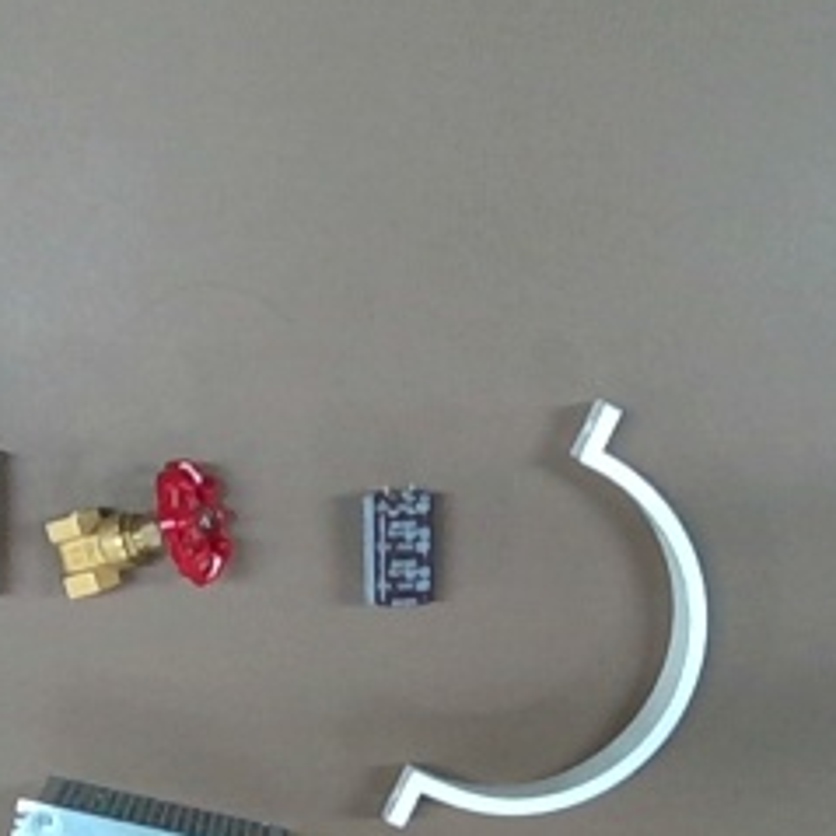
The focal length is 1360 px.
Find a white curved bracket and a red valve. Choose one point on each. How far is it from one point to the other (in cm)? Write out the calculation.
White curved bracket: pixel (662, 711), depth ≈ 57.2 cm
Red valve: pixel (187, 501), depth ≈ 56.0 cm
Difference across the image ≈ 21.8 cm
Depth difference = 57.2 - 56.0 = 1.2 cm
Total distance = √(difference across the image² + depth difference²) = √(21.8² + 1.2²) = 21.8 cm
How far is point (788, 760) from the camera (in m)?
0.598
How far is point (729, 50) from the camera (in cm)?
54.8
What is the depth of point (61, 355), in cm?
57.3
